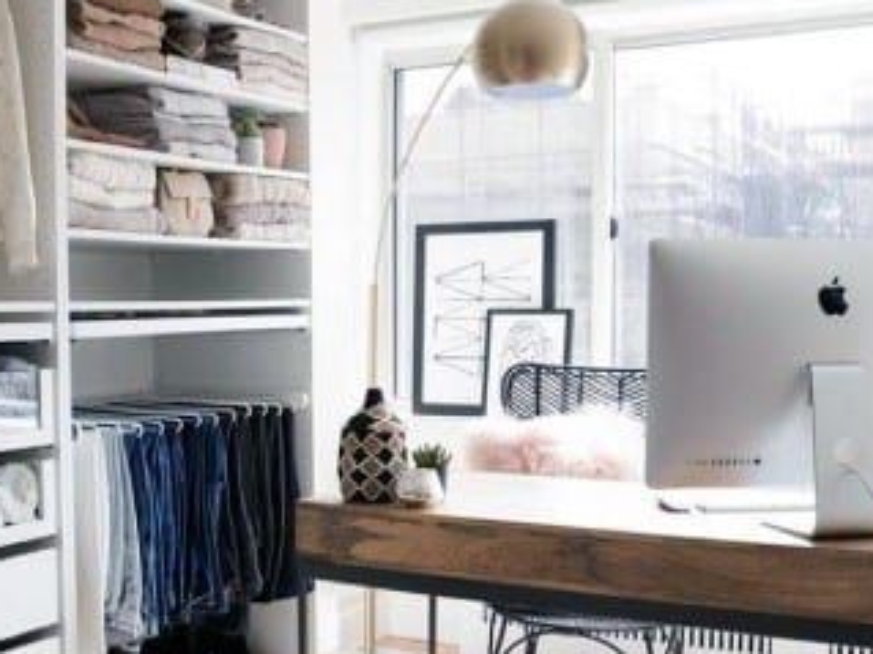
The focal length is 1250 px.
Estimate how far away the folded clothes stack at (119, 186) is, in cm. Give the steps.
Endpoints: (67, 191), (156, 191)
True span: about 20.7 cm
Span in the image = 156 - 67 = 89 px
Depth = focal length * true span / span in the image = 1250 * 20.7 / 89 = 290.7 cm
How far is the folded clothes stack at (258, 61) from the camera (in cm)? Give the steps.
Endpoints: (207, 48), (308, 70)
True span: about 28.5 cm
Span in the image = sqrt((308 - 207)^2 + (70 - 48)^2) = 103 px
Depth = focal length * true span / span in the image = 1250 * 28.5 / 103 = 345.9 cm
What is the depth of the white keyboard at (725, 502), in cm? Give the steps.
Endpoints: (656, 502), (814, 502)
True span: about 32.0 cm
Span in the image = 814 - 656 = 158 px
Depth = focal length * true span / span in the image = 1250 * 32.0 / 158 = 253.2 cm
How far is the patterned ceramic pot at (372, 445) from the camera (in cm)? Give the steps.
Endpoints: (372, 386), (372, 505)
True span: about 24.1 cm
Span in the image = 505 - 386 = 119 px
Depth = focal length * true span / span in the image = 1250 * 24.1 / 119 = 253.2 cm
